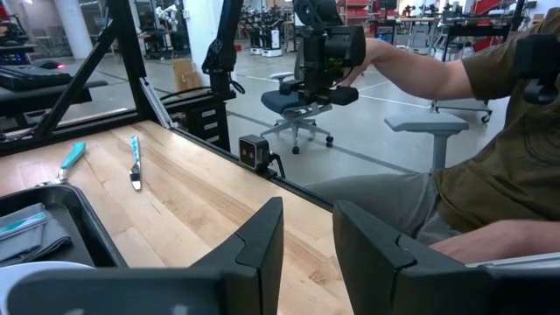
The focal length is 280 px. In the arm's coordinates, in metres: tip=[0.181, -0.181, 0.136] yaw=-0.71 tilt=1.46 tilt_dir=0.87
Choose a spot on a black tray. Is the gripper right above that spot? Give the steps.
Black tray: pixel (92, 250)
Where the gripper would land: below the picture
Error right in the picture ≈ -0.223 m
Error up in the picture ≈ 0.140 m
Picture right, in the arm's axes = (cos(yaw), sin(yaw)) = (cos(-0.71), sin(-0.71)) = (0.758, -0.652)
Picture up, in the arm's axes = (-sin(yaw), cos(yaw)) = (0.652, 0.758)
Move = error right * picture right + error up * picture up = -0.223 * (0.758, -0.652) + 0.140 * (0.652, 0.758) = (-0.078, 0.252) m
Target = tip + move = (0.181, -0.181) + (-0.078, 0.252) = (0.103, 0.071) m
Distance to move = sqrt((-0.078)^2 + 0.252^2) = 0.264 m
Lined up (within 0.02 m)? 0.264 >= 0.02, so no
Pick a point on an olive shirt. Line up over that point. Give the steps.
Olive shirt: pixel (500, 186)
Where the gripper would land: below the picture
Error right in the picture ≈ 0.302 m
Error up in the picture ≈ 0.259 m
Picture right, in the arm's axes = (cos(yaw), sin(yaw)) = (cos(-0.71), sin(-0.71)) = (0.758, -0.652)
Picture up, in the arm's axes = (-sin(yaw), cos(yaw)) = (0.652, 0.758)
Move = error right * picture right + error up * picture up = 0.302 * (0.758, -0.652) + 0.259 * (0.652, 0.758) = (0.398, -0.001) m
Target = tip + move = (0.181, -0.181) + (0.398, -0.001) = (0.579, -0.182) m
Distance to move = sqrt(0.398^2 + (-0.001)^2) = 0.398 m
Already lined up (within 0.02 m)? 0.398 >= 0.02, so no
